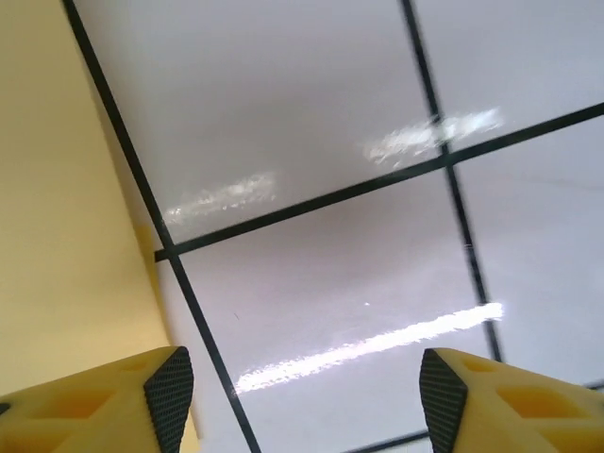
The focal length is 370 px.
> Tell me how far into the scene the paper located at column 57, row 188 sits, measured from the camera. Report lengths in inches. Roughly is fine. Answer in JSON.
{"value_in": 5}
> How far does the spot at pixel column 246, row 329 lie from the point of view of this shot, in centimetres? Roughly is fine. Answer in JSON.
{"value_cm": 14}
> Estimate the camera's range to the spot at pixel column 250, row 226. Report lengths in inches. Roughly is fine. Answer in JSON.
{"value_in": 5}
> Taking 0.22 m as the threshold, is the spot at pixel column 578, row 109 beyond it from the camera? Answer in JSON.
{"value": false}
